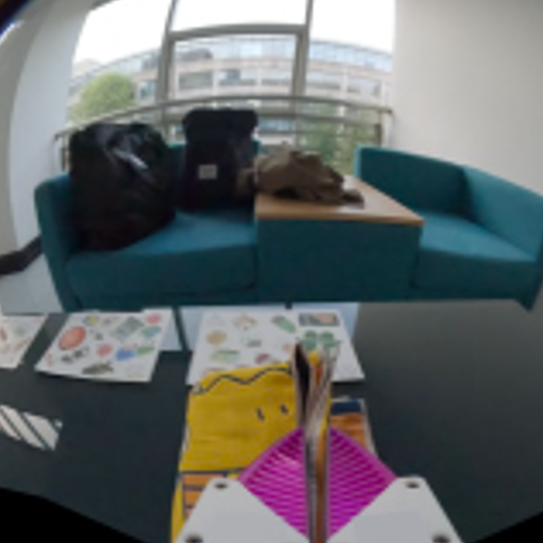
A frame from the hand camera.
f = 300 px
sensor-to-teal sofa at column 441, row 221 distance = 112.1 centimetres
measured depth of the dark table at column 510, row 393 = 28.2 centimetres
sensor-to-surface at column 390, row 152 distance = 128.6 centimetres
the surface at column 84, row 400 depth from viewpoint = 29.1 centimetres
